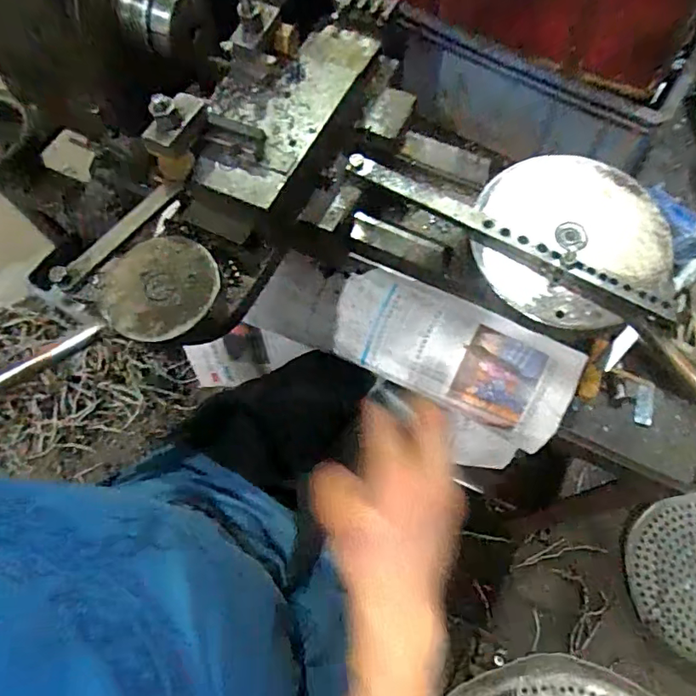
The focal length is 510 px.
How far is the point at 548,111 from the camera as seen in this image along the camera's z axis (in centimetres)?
61.4

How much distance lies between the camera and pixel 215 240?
1.627ft

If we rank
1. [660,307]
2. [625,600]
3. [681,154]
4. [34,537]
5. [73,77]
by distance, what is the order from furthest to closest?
[625,600]
[681,154]
[73,77]
[660,307]
[34,537]

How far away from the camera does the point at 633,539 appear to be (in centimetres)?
114.1

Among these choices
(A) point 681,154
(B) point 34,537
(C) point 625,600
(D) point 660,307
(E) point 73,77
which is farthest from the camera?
(C) point 625,600

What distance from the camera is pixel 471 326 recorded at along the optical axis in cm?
57.0

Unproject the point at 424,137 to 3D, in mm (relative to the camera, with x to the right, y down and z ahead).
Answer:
(83, -226, 559)

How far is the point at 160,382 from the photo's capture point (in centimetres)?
134.8

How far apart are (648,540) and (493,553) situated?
0.362 meters

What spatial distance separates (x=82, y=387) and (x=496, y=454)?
1052mm

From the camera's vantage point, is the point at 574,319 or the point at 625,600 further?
the point at 625,600

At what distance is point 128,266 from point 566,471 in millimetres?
945

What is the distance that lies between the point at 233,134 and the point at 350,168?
0.383 feet

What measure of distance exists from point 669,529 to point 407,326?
988 mm

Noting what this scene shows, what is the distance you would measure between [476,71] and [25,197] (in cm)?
61.0

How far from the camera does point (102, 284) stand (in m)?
0.462

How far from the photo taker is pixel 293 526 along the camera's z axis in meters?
0.518

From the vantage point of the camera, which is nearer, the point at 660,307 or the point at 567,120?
the point at 660,307

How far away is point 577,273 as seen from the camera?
0.455 meters

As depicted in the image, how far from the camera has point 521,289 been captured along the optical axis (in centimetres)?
47.2

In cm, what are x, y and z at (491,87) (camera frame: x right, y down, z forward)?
(17.5, -31.5, 62.6)

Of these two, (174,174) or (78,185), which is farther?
(78,185)

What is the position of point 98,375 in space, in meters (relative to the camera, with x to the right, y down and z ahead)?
(-0.622, 0.071, 1.334)
